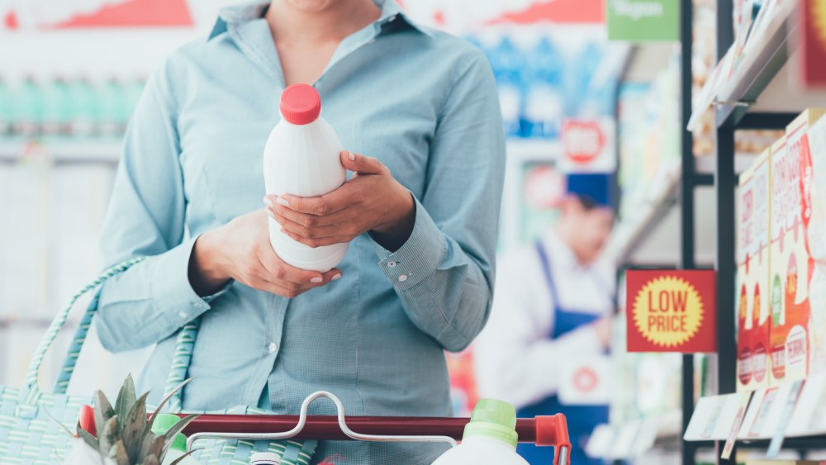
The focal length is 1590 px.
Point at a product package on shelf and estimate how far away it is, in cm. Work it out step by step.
Pixel: (790, 260)
Edge pixels: (790, 126), (790, 379)
Span in the image = 379 - 126 = 253 px
True span ≈ 31.1 cm
Depth = focal length × true span / span in the image = 1590 × 31.1 / 253 = 195.5 cm
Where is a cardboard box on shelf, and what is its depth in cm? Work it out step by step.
Pixel: (753, 274)
Edge pixels: (752, 388), (766, 149)
Span in the image = √((766 - 752)² + (388 - 149)²) = 239 px
True span ≈ 32.6 cm
Depth = focal length × true span / span in the image = 1590 × 32.6 / 239 = 216.9 cm
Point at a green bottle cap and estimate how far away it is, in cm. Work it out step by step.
Pixel: (493, 421)
Edge pixels: (470, 416), (515, 425)
Span in the image = √((515 - 470)² + (425 - 416)²) = 46 px
True span ≈ 4.9 cm
Depth = focal length × true span / span in the image = 1590 × 4.9 / 46 = 169.4 cm
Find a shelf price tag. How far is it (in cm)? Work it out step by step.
Pixel: (671, 310)
Edge pixels: (626, 304), (714, 317)
Span in the image = √((714 - 626)² + (317 - 304)²) = 89 px
True span ≈ 13.3 cm
Depth = focal length × true span / span in the image = 1590 × 13.3 / 89 = 237.6 cm
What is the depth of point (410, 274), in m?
1.924
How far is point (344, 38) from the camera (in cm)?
218.0
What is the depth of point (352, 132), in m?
2.073
